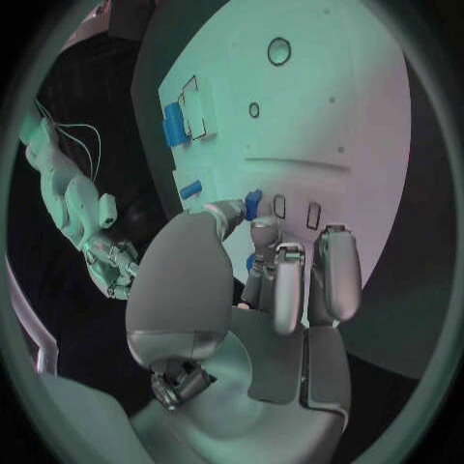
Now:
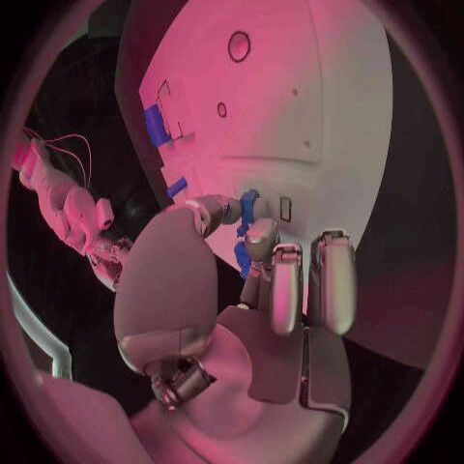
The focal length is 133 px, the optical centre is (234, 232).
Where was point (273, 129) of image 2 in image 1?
[308, 132]
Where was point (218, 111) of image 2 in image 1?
[250, 111]
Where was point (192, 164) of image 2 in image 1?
[211, 167]
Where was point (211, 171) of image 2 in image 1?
[232, 174]
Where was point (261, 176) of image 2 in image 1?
[290, 180]
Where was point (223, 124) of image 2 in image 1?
[254, 124]
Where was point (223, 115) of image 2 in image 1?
[255, 115]
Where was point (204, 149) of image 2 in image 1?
[227, 150]
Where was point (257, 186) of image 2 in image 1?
[284, 191]
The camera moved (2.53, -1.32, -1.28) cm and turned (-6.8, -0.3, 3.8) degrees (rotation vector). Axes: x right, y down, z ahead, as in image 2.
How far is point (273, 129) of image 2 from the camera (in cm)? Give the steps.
Match in image 1: (308, 132)
Lens distortion: too large to triangulate
Depth by eye ≈ 9.1 cm
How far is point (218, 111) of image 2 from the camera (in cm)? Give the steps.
Match in image 1: (250, 111)
Lens distortion: too large to triangulate
Depth by eye ≈ 11.2 cm
